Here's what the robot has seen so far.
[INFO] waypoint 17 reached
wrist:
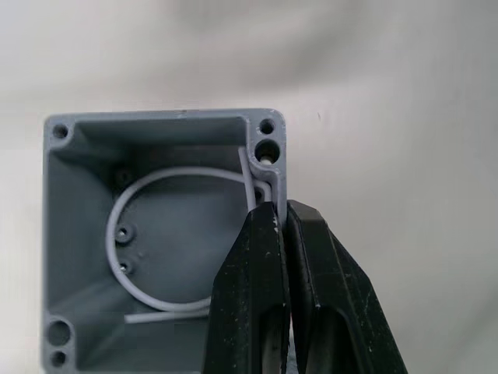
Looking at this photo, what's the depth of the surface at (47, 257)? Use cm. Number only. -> 8.7
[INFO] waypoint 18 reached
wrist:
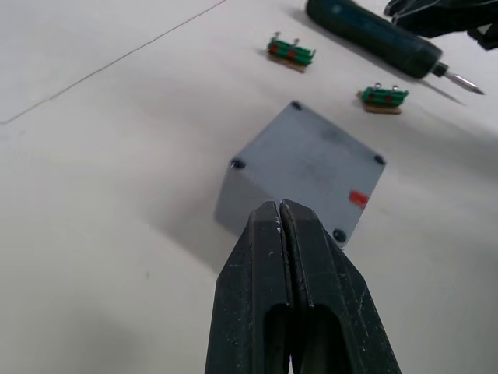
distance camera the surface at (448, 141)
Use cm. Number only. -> 32.5
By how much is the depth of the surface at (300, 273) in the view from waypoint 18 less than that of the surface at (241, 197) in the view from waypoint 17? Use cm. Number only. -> 5.4
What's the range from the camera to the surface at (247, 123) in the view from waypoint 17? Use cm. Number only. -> 8.4
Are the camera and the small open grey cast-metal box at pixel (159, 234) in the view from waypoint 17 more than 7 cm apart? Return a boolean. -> True
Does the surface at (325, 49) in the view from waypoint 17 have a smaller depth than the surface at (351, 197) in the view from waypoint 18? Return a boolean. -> True
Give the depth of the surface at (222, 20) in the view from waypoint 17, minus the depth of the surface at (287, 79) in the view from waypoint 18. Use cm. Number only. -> -17.0
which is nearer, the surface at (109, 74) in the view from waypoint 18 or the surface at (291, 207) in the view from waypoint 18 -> surface at (291, 207) in the view from waypoint 18
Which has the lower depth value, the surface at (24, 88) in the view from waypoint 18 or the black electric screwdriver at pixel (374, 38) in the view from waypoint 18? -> surface at (24, 88) in the view from waypoint 18
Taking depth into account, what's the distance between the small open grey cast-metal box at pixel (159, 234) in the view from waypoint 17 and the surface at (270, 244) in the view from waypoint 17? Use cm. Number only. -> 6.2
